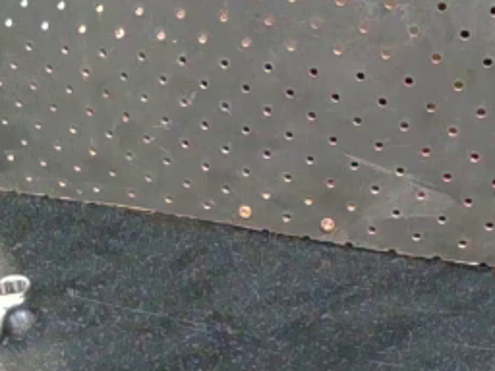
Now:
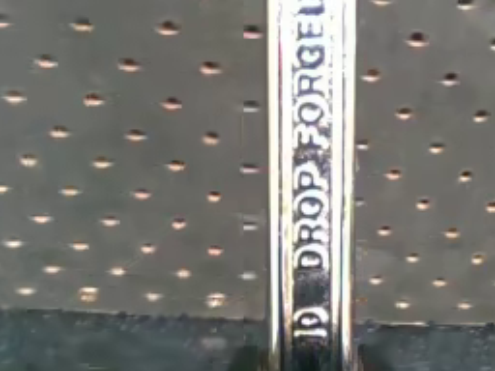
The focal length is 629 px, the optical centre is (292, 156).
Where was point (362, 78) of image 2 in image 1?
[430, 60]
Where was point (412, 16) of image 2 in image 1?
[461, 20]
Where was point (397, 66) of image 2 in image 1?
[452, 53]
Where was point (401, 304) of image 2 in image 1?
[461, 244]
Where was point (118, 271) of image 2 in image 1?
[267, 195]
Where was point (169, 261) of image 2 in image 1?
[300, 190]
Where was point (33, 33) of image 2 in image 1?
[241, 26]
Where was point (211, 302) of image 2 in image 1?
[325, 226]
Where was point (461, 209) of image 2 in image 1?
out of view
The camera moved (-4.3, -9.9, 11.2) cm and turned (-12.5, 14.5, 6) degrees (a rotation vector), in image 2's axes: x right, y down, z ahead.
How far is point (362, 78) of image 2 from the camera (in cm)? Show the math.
In image 1: (430, 60)
Lens distortion: small
With the camera's turn undone = (430, 60) rotated by (12.5, -14.5, -6) degrees = (253, -91)
Shift in y = -91 - 78 = -169 px
Pixels from centre = -91 - 156 = -247 px
Depth = (focal length × move down - pixels from centre × move ahead) / shift = (629 × (-9.9) - (-247) × 11.2) / (-169) = (-6227.1 - (-2766.4)) / (-169) = -3460.7 / (-169) = 20.5 cm
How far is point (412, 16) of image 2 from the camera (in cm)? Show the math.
In image 1: (461, 20)
Lens distortion: small
With the camera's turn undone = (461, 20) rotated by (12.5, -14.5, -6) degrees = (281, -136)
Shift in y = -136 - 16 = -152 px
Pixels from centre = -136 - 156 = -292 px
Depth = (focal length × move down - pixels from centre × move ahead) / shift = (629 × (-9.9) - (-292) × 11.2) / (-152) = (-6227.1 - (-3270.4)) / (-152) = -2956.7 / (-152) = 19.5 cm
